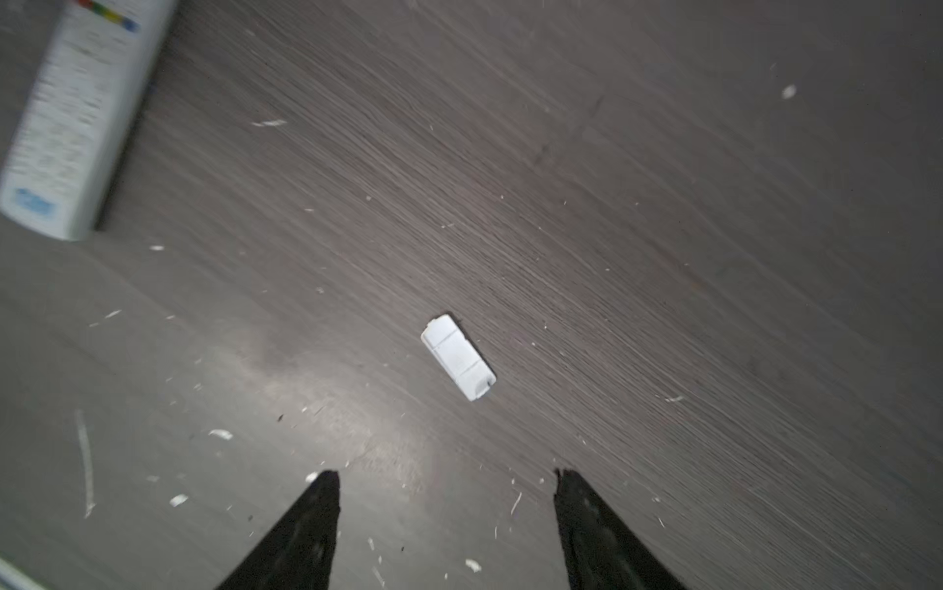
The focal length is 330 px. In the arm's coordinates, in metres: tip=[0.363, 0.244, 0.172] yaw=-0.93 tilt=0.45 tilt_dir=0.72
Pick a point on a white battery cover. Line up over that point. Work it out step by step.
White battery cover: pixel (457, 357)
Going straight down, the gripper lands at: (455, 369)
Gap right in the picture ≈ 0.001 m
Gap up in the picture ≈ 0.008 m
Picture right, in the arm's axes = (cos(yaw), sin(yaw)) = (cos(-0.93), sin(-0.93)) = (0.598, -0.802)
Picture up, in the arm's axes = (-sin(yaw), cos(yaw)) = (0.802, 0.598)
Move = gap right × picture right + gap up × picture up = 0.001 × (0.598, -0.802) + 0.008 × (0.802, 0.598) = (0.007, 0.004) m
New position = tip + move = (0.363, 0.244) + (0.007, 0.004) = (0.370, 0.248) m
Distance to move = √(0.007² + 0.004²) = 0.008 m
Lined up before moving (within 0.02 m)? 0.008 < 0.02, so yes
